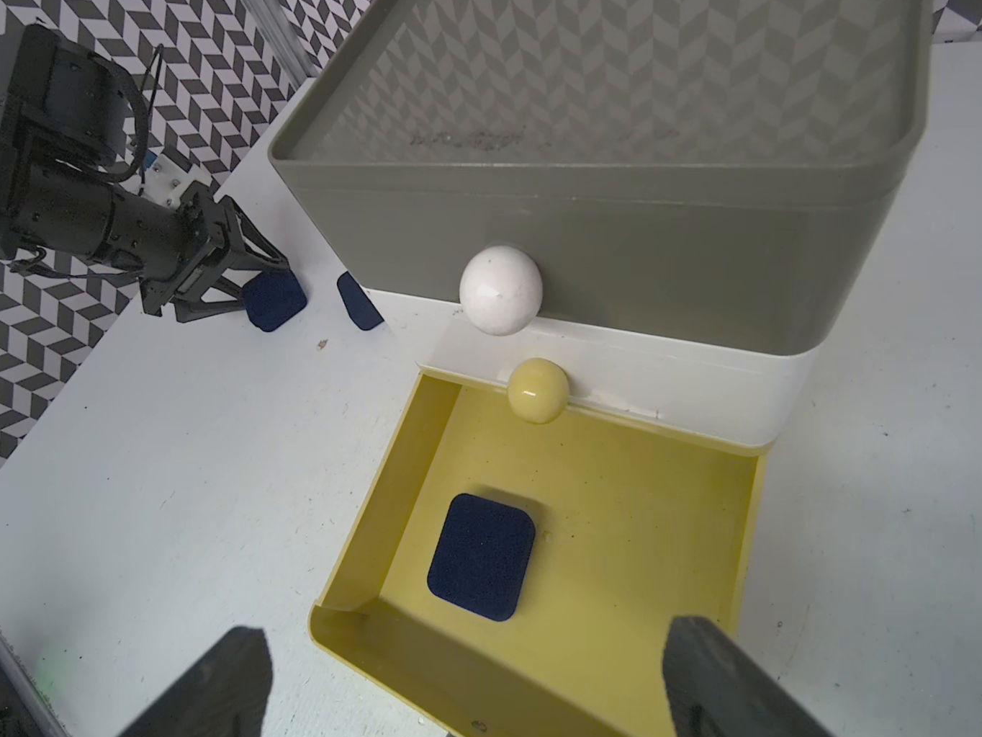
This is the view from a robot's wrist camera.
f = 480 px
The left/right gap between the gripper fingers and the yellow knob at pixel 537,392 measures 1.7 inches to the right.
Looking down the gripper's axis, the fingertips are behind the white knob at pixel 503,287 by 3.5 inches.
The Euclidean distance from the gripper fingertips to the pulled-out yellow plastic drawer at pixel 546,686 is 7.8 inches.
The lateral correction needed for the white knob at pixel 503,287 is to the right.
Per the wrist feed, pointing the jaws at the white knob at pixel 503,287 needs a move up.
Measured along the approach axis, the fingertips are short of the yellow knob at pixel 537,392 by 4.8 inches.
